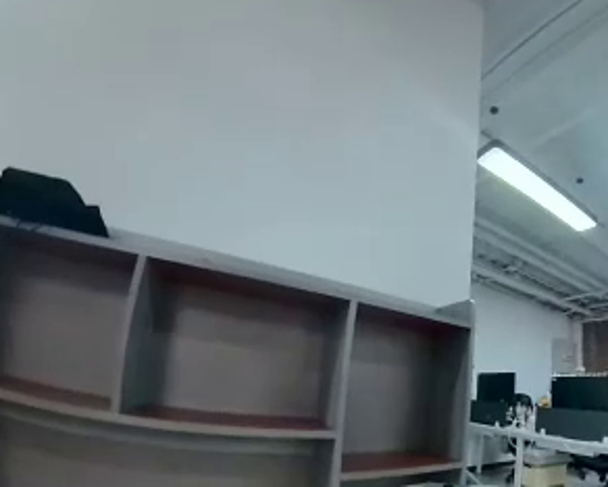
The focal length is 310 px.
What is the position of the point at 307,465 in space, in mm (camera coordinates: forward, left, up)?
(496, 24, -390)

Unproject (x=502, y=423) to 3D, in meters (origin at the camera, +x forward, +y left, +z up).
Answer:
(2.173, -1.756, -1.676)

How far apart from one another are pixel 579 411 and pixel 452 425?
6.935ft

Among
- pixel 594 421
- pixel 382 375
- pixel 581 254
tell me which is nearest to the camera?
pixel 382 375

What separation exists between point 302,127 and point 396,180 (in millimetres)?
243

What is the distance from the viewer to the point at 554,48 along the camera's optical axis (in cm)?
124.1

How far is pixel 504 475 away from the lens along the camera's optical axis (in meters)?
2.448

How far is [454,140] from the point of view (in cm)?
85.8

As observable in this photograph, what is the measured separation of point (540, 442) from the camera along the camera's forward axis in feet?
5.537

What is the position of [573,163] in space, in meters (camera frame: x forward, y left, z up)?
(1.769, -1.866, 0.735)

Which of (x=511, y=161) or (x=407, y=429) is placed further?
(x=511, y=161)

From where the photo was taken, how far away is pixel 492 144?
5.000 feet

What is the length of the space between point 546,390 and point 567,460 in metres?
2.025

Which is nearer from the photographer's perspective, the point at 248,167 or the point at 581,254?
the point at 248,167

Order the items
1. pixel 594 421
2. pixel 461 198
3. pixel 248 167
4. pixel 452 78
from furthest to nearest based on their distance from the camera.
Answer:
1. pixel 594 421
2. pixel 452 78
3. pixel 461 198
4. pixel 248 167

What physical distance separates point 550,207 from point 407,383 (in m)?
1.897

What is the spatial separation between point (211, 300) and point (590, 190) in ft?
9.200

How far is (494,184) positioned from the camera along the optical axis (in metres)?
2.316

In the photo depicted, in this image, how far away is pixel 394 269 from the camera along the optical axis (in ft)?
2.203

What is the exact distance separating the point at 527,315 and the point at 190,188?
4641 millimetres

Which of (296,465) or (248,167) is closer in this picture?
(296,465)

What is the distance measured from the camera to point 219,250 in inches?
23.81

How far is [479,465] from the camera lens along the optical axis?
8.957ft
